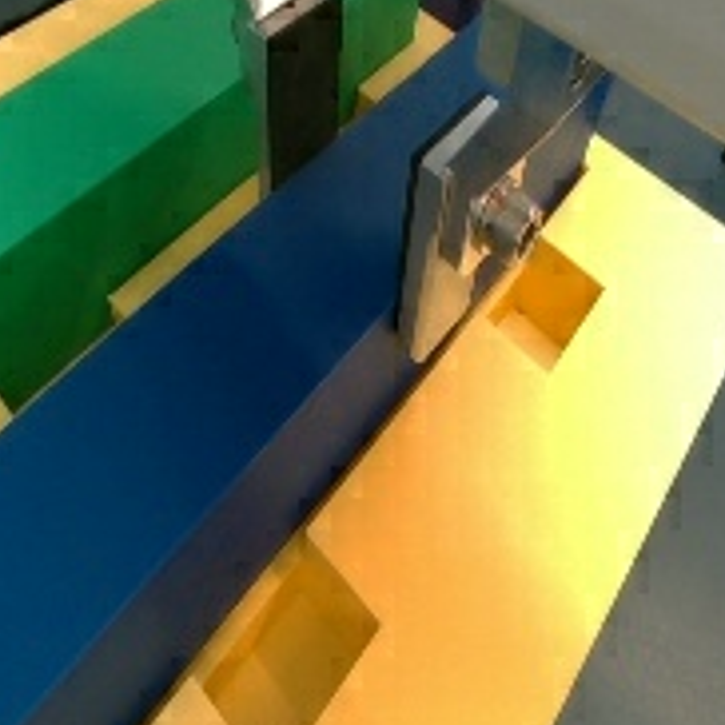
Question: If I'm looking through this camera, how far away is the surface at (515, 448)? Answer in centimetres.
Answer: 15.6 cm

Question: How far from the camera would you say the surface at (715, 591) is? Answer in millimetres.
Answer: 205 mm

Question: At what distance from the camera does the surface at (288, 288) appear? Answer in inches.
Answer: 5.1 in

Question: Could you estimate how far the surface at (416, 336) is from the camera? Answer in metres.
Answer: 0.129 m

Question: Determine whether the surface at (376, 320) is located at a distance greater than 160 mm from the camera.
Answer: no

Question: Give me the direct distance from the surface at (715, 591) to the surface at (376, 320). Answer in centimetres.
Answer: 14.7 cm

